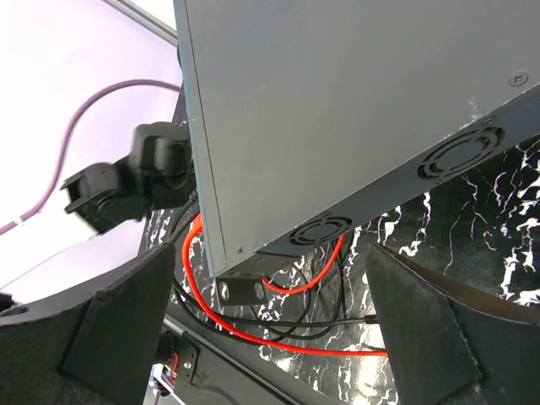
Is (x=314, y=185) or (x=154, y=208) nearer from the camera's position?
(x=314, y=185)

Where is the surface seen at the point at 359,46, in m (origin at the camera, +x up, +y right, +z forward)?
(0.082, 0.044, 0.169)

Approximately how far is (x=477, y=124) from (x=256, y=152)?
123 mm

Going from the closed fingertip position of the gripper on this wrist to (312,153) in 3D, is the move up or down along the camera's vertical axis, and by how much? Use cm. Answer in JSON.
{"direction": "up", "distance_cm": 4.8}

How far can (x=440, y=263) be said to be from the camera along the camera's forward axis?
1.341 ft

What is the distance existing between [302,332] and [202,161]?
0.366 m

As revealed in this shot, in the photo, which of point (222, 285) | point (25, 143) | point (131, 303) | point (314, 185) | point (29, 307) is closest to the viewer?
point (29, 307)

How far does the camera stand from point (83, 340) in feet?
0.253

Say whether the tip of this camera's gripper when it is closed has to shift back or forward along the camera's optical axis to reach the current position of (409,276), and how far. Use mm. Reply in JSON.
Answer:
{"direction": "back", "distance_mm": 48}

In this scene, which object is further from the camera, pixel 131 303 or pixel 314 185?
pixel 314 185

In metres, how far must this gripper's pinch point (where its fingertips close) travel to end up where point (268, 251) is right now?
0.049

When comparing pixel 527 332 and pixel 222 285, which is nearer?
pixel 527 332

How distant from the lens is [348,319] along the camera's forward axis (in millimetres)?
467

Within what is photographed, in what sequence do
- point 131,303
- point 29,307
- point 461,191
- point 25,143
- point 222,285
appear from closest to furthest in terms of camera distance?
1. point 29,307
2. point 131,303
3. point 222,285
4. point 461,191
5. point 25,143

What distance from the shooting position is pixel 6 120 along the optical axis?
0.710 meters

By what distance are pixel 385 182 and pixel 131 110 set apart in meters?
0.901

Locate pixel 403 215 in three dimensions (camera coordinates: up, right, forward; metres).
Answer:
(-0.013, 0.178, 0.451)

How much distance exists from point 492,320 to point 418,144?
9.0 cm

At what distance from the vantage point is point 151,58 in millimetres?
915

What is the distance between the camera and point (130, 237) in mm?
938

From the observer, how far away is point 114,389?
92 millimetres

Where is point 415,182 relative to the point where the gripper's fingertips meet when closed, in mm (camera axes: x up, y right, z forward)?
(31, 70, 10)

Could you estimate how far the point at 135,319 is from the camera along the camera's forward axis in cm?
10.6

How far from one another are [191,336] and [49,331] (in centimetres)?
68.5

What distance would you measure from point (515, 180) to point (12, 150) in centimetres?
93.0

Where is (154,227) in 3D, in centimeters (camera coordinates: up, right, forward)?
(-5.6, -31.4, 87.5)

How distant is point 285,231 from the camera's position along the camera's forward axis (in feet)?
0.591
